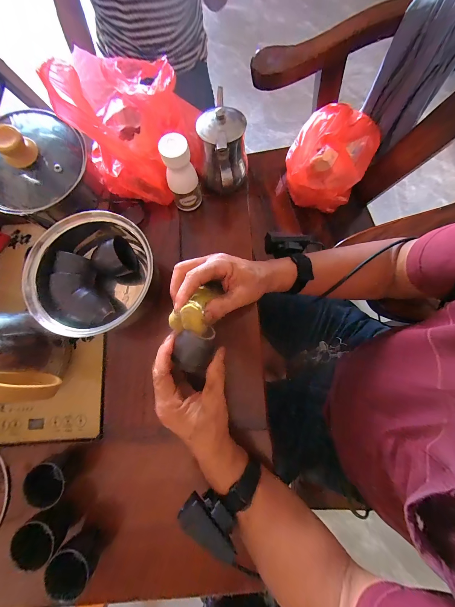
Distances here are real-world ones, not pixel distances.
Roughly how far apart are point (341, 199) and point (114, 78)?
0.591 m

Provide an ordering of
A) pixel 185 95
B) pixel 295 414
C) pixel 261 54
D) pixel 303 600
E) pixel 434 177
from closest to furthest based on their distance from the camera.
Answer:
pixel 303 600, pixel 295 414, pixel 261 54, pixel 185 95, pixel 434 177

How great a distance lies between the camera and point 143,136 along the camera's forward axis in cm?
34.7

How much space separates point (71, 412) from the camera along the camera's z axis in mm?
341

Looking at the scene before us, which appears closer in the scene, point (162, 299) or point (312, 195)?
point (162, 299)

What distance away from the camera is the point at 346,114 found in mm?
556

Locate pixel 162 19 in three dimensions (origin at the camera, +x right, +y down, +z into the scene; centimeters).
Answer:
(-18.2, -80.0, 61.6)

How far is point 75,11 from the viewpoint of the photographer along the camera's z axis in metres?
0.596

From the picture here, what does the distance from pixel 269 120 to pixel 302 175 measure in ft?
2.702

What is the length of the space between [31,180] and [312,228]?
0.712m

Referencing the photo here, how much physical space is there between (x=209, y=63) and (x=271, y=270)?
5.092 ft

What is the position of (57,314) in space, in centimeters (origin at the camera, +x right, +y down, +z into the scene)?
(-21.6, 1.4, 27.7)

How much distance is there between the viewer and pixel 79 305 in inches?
11.35

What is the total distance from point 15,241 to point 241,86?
1.433 meters

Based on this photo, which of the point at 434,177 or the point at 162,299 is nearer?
the point at 162,299

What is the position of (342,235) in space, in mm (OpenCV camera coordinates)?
(382, -226, 725)

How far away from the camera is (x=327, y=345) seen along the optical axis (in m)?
0.501

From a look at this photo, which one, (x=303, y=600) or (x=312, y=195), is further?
(x=312, y=195)

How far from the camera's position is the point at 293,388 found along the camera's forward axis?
1.573 ft

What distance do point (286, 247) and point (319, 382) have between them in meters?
0.303

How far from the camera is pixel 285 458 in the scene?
471 mm

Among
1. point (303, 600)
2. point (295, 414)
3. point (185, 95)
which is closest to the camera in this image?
point (303, 600)

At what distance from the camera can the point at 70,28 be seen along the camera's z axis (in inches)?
24.18
